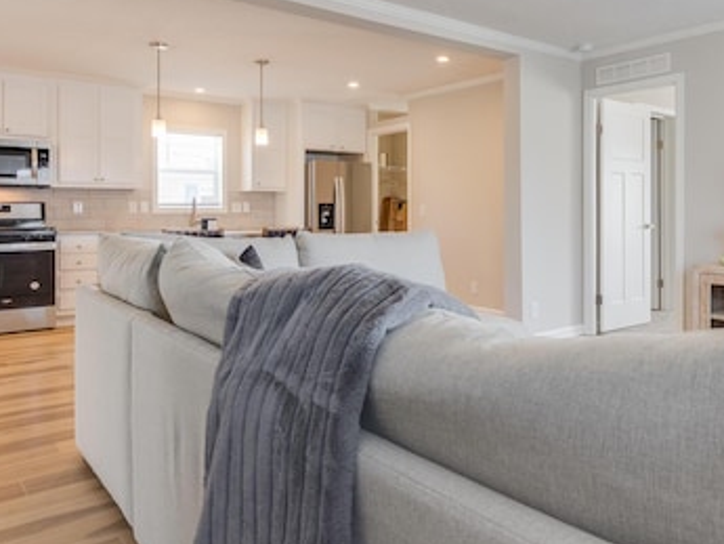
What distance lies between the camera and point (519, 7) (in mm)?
3647

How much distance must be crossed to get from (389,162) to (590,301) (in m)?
3.57

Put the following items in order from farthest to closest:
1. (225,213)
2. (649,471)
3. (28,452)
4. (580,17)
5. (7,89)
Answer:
1. (225,213)
2. (7,89)
3. (580,17)
4. (28,452)
5. (649,471)

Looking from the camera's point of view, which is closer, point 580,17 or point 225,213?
point 580,17

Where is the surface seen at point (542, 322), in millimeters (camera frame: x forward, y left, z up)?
(4666, -1431, -382)

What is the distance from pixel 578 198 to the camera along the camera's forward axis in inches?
189

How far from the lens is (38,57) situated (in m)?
5.14

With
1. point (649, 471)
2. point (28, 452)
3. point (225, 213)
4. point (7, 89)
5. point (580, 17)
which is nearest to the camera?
point (649, 471)

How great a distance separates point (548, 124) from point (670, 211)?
2.50 m

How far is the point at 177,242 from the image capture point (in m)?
1.99

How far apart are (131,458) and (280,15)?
305cm

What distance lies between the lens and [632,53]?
14.4 feet

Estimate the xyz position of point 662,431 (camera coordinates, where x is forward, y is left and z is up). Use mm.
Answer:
(615, -312, -163)

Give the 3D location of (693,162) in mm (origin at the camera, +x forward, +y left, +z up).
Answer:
(4100, -2407, 794)

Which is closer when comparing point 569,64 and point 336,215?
point 569,64

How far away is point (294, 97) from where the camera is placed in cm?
678

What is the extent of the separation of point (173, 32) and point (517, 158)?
8.85 ft

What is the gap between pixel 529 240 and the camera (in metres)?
4.50

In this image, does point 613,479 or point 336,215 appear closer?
point 613,479

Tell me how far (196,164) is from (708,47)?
17.4ft

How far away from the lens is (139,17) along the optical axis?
13.1 ft

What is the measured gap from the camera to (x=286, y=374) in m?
1.01

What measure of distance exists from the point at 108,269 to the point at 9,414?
1.45m
